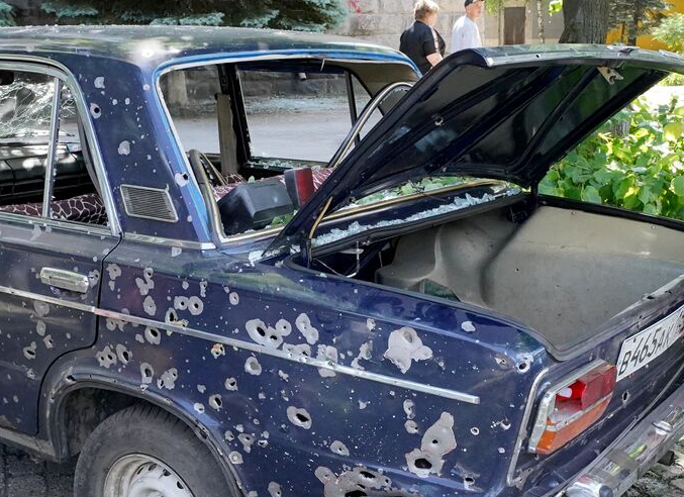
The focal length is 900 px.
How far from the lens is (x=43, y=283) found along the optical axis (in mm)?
2854

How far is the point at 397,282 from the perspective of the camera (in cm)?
331

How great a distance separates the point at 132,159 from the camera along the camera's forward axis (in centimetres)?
271

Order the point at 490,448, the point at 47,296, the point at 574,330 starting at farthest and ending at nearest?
the point at 574,330 → the point at 47,296 → the point at 490,448

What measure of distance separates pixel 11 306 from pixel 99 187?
1.83 ft

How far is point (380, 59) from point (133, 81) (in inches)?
51.5

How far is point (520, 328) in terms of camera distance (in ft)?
7.56

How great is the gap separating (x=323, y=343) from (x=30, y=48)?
4.95 ft

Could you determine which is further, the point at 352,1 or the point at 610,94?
the point at 352,1

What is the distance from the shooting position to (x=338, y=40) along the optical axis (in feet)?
11.8

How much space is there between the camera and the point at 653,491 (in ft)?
12.7

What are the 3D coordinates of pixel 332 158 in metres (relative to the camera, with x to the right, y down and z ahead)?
(-0.04, -0.34, 3.53)

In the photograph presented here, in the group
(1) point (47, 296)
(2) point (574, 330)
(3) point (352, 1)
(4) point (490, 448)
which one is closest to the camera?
(4) point (490, 448)

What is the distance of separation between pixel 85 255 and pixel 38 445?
79cm

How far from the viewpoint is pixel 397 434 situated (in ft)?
7.57

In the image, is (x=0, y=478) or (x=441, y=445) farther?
(x=0, y=478)

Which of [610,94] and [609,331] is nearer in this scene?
[609,331]

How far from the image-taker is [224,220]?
106 inches

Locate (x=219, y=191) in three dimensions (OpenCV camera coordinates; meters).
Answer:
(-0.44, -0.20, 3.19)

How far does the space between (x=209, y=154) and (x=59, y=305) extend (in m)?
1.50

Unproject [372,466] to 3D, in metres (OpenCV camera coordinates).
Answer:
(0.08, 0.57, 2.35)

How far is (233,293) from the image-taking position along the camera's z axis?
8.13 feet

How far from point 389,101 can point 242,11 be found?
1030cm
